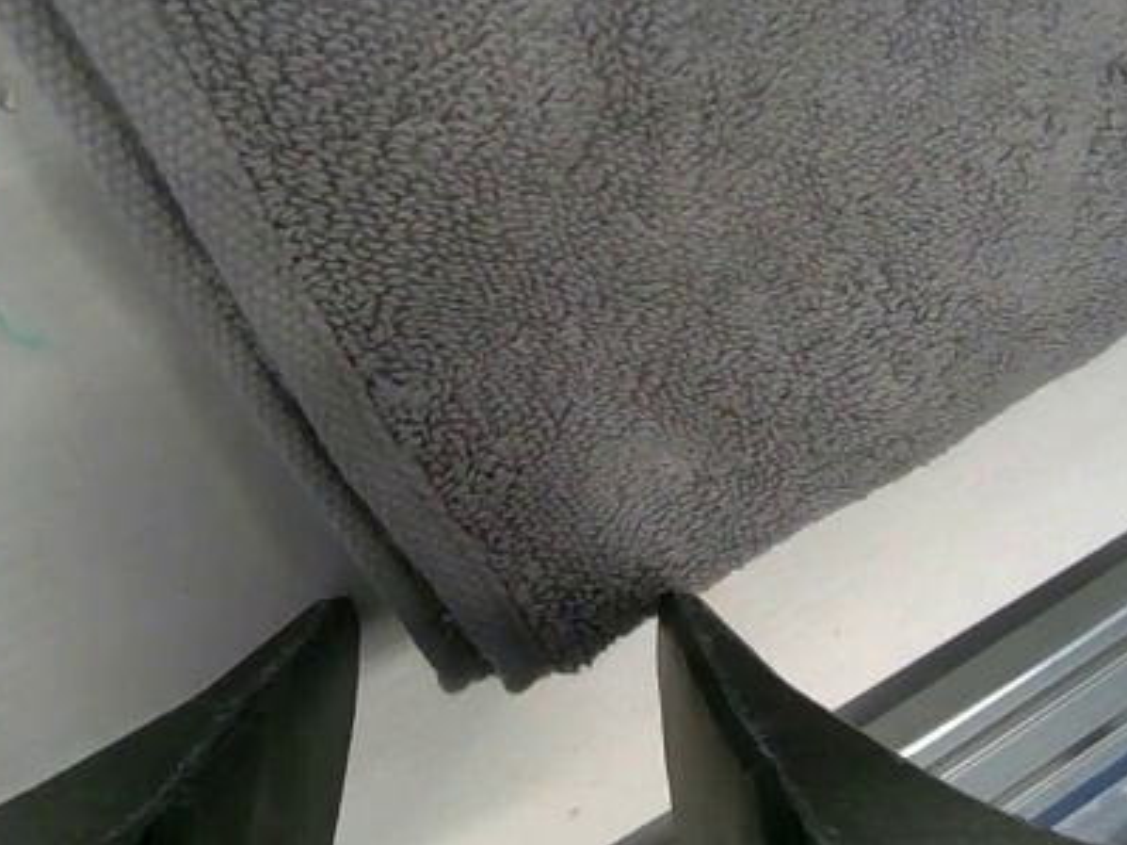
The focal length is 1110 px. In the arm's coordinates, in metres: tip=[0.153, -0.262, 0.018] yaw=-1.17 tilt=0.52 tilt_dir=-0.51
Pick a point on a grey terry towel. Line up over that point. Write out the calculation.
Grey terry towel: at (628, 137)
Where the gripper would land: (508, 609)
Gap right in the image ~ 0.011 m
Gap up in the image ~ 0.065 m
Image right, in the arm's axes = (cos(yaw), sin(yaw)) = (cos(-1.17), sin(-1.17)) = (0.390, -0.921)
Image up, in the arm's axes = (-sin(yaw), cos(yaw)) = (0.921, 0.390)
Move = gap right * image right + gap up * image up = 0.011 * (0.390, -0.921) + 0.065 * (0.921, 0.390) = (0.064, 0.015) m
Goal = tip + move = (0.153, -0.262) + (0.064, 0.015) = (0.217, -0.247) m
Distance to move = sqrt(0.064**2 + 0.015**2) = 0.066 m
Already lined up (within 0.02 m)? 0.066 >= 0.02, so no
